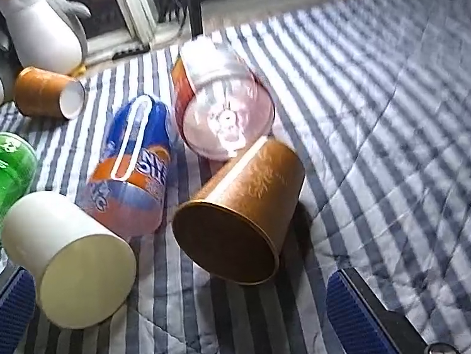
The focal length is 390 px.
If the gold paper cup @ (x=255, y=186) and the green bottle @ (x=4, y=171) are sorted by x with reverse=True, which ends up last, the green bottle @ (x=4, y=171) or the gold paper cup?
The green bottle
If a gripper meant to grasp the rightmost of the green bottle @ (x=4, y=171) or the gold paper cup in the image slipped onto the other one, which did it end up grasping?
The green bottle
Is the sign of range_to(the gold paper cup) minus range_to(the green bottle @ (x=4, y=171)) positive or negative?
Negative
